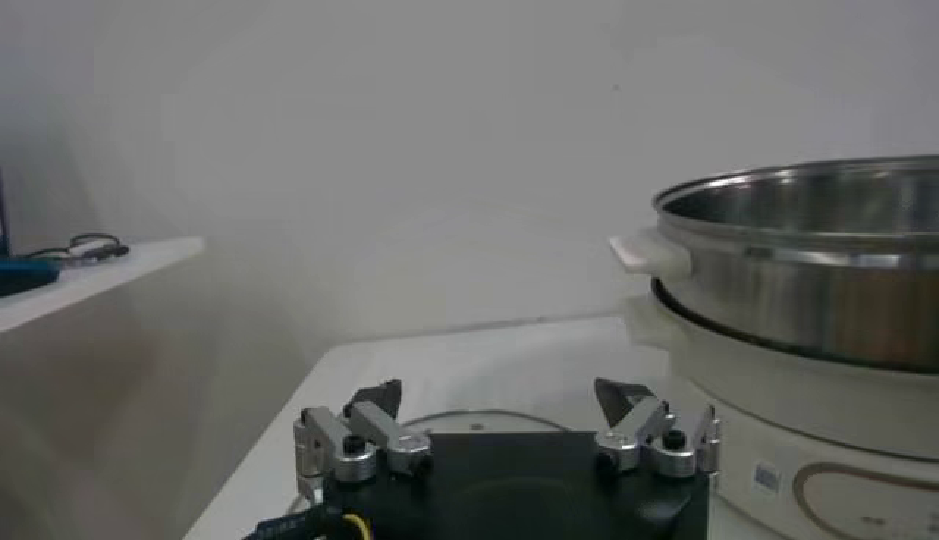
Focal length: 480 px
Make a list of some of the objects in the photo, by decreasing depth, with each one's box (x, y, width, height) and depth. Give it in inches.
- black cable: [21, 233, 110, 34]; 23.0 in
- blue object: [0, 260, 59, 38]; 17.3 in
- white electric cooker: [625, 295, 314, 245]; 10.8 in
- stainless steel steamer pot: [610, 156, 329, 217]; 9.6 in

